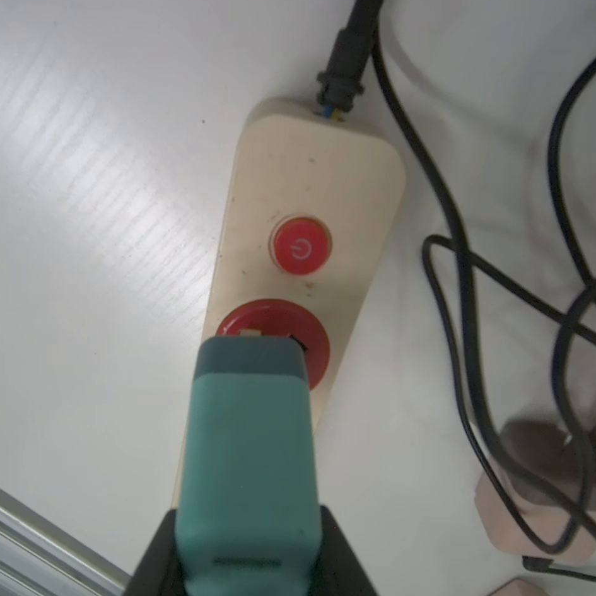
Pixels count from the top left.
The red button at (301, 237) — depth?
Estimated at 11.5 centimeters.

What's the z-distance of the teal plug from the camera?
I'd say 7.0 centimeters.

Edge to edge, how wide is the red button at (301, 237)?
The red button at (301, 237): about 1.6 centimeters.

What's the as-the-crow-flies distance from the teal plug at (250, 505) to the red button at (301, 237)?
Best guess: 6.6 centimeters.

